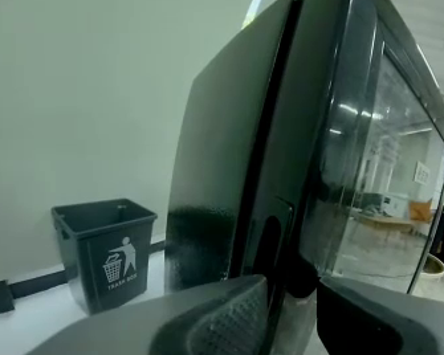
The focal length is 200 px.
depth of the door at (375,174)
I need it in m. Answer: 0.109 meters.
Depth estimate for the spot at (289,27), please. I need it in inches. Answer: 4.5 inches.
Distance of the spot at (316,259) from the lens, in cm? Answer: 9.9 centimeters.
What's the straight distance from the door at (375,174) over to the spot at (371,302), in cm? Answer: 8.8 centimeters.
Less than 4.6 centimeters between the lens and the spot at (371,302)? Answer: No.
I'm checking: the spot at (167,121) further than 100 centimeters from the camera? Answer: No.
